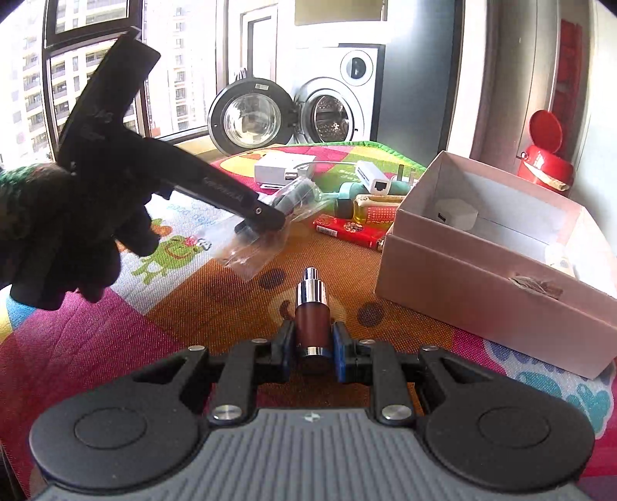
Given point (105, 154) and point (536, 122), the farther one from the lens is point (536, 122).
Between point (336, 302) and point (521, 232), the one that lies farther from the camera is point (521, 232).
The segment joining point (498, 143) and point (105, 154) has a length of 1.407 m.
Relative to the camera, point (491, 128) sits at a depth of 1.018 m.
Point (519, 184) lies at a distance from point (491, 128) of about 1.080 m.
